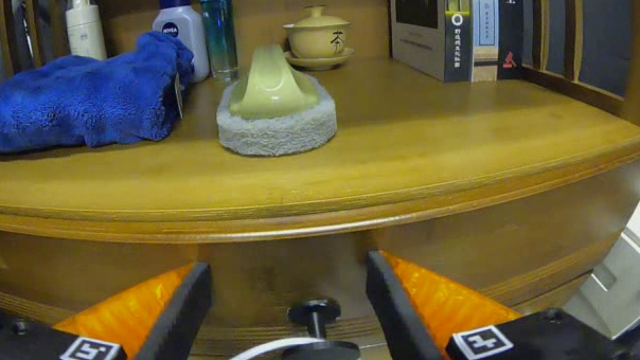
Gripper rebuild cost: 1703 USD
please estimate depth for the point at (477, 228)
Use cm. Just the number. 16.2
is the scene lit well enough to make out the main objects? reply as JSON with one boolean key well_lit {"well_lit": true}
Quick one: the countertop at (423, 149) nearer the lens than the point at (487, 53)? yes
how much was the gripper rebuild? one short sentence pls The gripper rebuild cost 1703 USD.
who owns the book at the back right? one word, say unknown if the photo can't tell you Unknown
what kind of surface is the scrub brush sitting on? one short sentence It's sitting on a glossy brown wooden surface.
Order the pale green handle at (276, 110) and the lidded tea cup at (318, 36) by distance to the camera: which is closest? pale green handle
